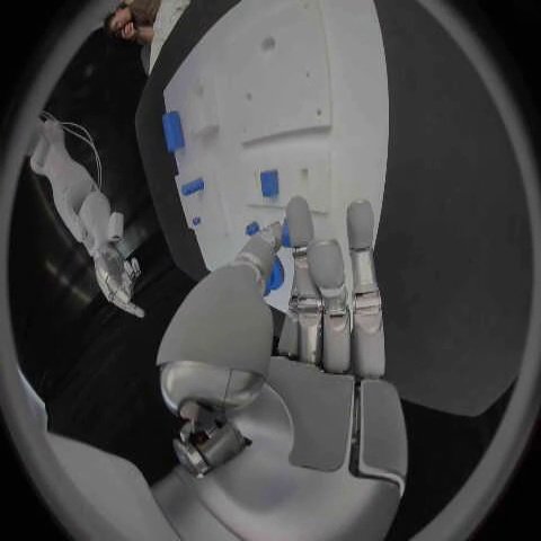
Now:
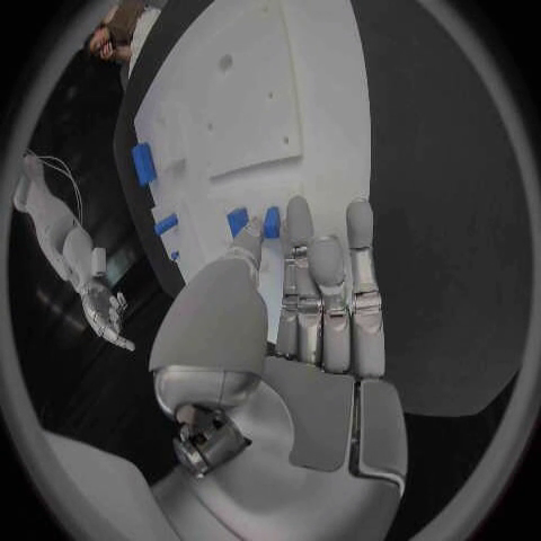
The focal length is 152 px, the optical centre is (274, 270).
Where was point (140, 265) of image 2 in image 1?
[153, 240]
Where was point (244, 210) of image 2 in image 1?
[275, 172]
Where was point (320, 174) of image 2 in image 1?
[346, 145]
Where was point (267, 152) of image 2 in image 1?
[301, 121]
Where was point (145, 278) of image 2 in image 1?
[158, 254]
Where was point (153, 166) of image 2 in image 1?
[182, 133]
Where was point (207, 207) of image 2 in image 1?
[237, 172]
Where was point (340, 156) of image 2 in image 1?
[364, 131]
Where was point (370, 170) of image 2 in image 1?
[389, 145]
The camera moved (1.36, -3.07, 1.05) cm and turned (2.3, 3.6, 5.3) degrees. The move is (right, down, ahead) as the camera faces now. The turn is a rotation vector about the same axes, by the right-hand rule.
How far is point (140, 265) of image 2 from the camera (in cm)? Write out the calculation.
Same point in image 1: (153, 240)
Lens distortion: too large to triangulate
Depth by eye ≈ 104.6 cm
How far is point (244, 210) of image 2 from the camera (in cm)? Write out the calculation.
Same point in image 1: (275, 172)
Lens distortion: too large to triangulate
Depth by eye ≈ 14.3 cm
